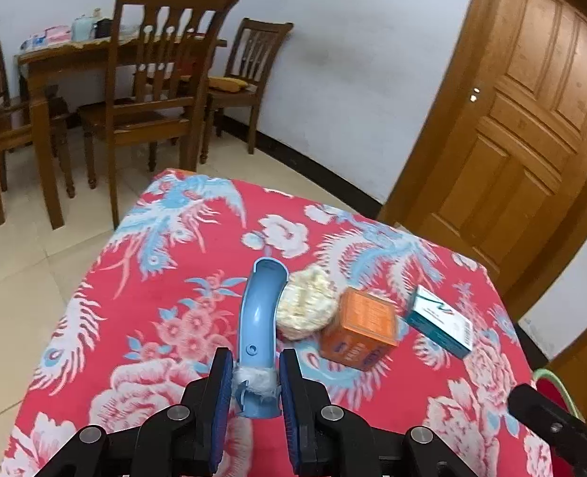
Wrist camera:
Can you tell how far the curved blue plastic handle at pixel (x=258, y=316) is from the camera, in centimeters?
Approximately 13.1 cm.
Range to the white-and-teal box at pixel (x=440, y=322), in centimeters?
Approximately 27.8 cm.
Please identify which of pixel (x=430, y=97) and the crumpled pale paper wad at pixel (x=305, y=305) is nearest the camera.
The crumpled pale paper wad at pixel (x=305, y=305).
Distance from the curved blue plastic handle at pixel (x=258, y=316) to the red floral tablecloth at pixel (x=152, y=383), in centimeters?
Approximately 10.4 cm.
